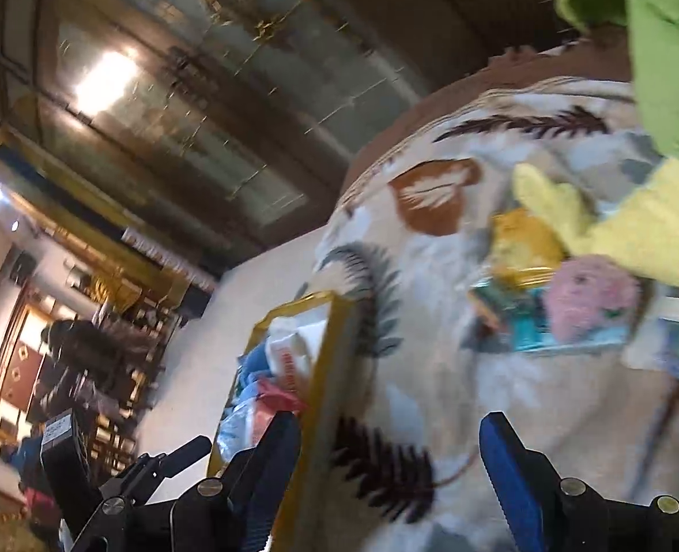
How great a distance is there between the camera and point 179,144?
60.04 inches

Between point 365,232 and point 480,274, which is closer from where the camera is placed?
point 480,274

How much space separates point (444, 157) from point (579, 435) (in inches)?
13.24

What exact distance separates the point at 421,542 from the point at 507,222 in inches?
9.22

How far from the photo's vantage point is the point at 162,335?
325.5cm

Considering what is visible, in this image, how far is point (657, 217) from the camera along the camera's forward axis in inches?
5.01

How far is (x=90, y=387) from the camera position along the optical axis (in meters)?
2.57

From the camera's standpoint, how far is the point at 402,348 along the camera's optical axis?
0.30 meters

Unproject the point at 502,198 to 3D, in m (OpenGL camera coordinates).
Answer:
(0.141, 0.073, -0.286)

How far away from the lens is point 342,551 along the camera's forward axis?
219 mm

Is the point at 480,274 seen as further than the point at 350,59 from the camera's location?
No

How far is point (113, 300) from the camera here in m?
3.05

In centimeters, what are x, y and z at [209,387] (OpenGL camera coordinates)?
(-73.1, -58.7, -179.9)

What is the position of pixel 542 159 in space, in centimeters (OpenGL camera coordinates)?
(18.2, 11.5, -27.8)

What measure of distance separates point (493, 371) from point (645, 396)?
0.356 ft

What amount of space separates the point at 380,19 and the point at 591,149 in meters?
0.78

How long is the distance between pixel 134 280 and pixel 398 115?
2407mm

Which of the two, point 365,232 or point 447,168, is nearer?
point 447,168

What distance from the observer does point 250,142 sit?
1.39 m

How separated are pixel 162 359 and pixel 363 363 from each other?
10.978 ft

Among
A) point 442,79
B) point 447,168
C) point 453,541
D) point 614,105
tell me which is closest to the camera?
point 453,541

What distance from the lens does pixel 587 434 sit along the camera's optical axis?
0.491 feet

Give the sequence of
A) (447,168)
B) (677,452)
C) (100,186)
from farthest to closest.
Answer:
(100,186)
(447,168)
(677,452)
